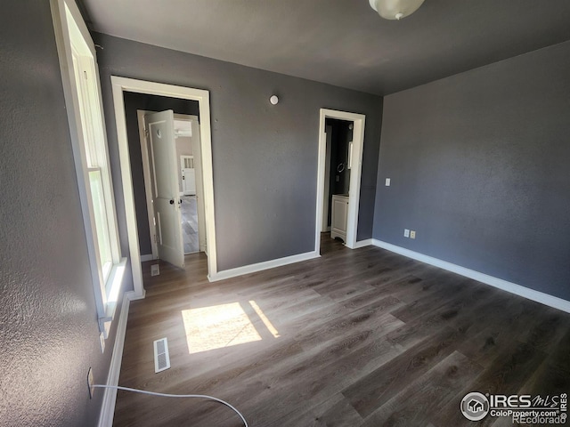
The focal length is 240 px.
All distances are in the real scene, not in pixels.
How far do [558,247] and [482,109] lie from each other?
5.51ft

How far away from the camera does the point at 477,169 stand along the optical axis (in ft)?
9.48

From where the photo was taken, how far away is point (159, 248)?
3.63m

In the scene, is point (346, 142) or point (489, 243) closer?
point (489, 243)

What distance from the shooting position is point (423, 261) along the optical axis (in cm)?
355

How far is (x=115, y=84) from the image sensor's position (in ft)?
7.16

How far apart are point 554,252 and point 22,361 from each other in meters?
3.88

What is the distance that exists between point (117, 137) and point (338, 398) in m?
2.83

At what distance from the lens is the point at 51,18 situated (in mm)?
1088

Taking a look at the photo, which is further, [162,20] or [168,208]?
[168,208]

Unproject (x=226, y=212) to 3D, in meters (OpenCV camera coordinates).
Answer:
(-0.72, -0.02, 2.91)

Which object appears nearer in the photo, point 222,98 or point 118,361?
point 118,361

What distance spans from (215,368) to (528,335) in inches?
103

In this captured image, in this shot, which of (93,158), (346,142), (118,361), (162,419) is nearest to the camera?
(162,419)

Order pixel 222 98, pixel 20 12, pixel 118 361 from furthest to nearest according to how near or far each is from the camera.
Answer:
pixel 222 98 → pixel 118 361 → pixel 20 12

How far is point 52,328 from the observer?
0.81 m

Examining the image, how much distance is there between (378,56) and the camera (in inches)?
97.1

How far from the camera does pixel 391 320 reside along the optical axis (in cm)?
223

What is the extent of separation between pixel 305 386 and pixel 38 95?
2.04 meters

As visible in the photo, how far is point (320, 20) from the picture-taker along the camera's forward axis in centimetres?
186

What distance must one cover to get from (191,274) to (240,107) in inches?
86.7

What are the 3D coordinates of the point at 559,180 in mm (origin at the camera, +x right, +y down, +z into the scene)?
(2715, -330, 2336)

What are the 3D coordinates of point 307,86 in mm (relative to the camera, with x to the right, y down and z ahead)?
(304, -1698, 3164)
